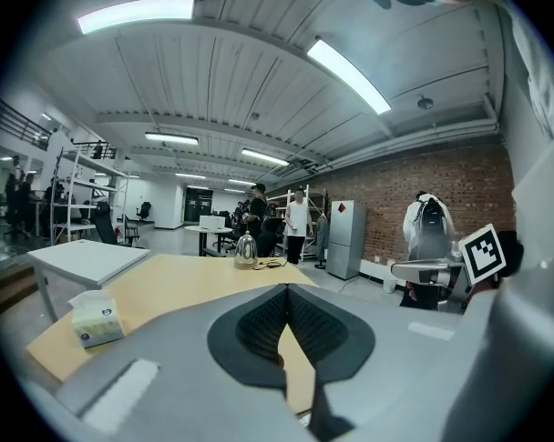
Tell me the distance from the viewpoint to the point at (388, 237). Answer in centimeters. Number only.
205
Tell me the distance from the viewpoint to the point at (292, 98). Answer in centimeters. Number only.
160
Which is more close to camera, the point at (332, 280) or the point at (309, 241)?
point at (332, 280)
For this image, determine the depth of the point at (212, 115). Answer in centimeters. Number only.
201
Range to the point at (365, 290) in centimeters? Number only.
186
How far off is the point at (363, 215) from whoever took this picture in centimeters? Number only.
239
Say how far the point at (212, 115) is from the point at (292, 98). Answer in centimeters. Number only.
146
